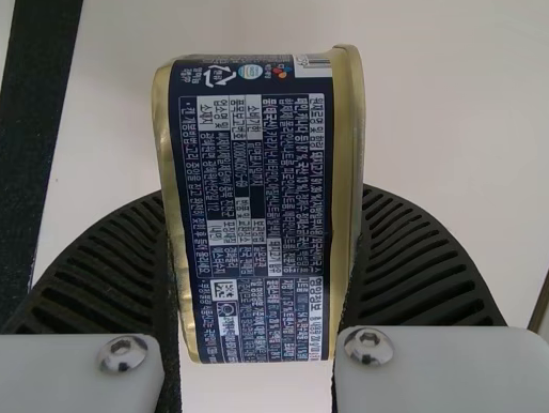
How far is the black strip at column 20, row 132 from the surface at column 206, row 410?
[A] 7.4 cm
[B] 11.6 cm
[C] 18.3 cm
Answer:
C
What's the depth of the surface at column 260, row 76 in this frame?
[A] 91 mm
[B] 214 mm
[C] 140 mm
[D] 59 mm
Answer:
A
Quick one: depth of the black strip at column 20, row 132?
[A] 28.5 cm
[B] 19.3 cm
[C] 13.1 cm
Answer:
B
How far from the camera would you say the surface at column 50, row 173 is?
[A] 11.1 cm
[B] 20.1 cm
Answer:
B
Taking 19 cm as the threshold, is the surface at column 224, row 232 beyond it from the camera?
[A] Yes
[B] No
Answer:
B
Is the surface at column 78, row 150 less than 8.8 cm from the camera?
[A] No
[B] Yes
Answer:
A
